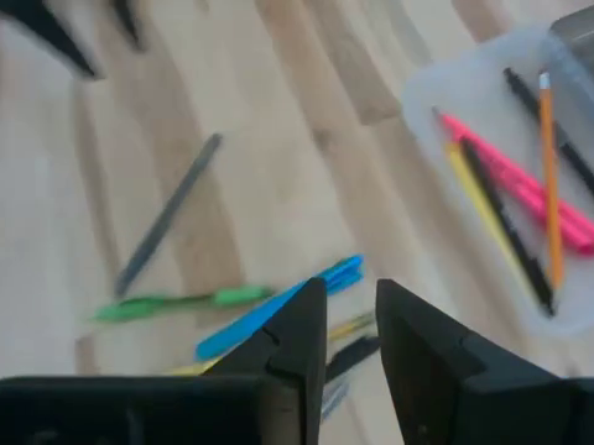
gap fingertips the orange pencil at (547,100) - 0.299 m
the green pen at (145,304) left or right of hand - left
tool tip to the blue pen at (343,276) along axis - 0.164 m
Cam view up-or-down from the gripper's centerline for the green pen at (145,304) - down
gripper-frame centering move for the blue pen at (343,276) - right by 0.012 m / down by 0.082 m
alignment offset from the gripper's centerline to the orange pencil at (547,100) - right by 0.177 m / up by 0.037 m
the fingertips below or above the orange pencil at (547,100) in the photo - below
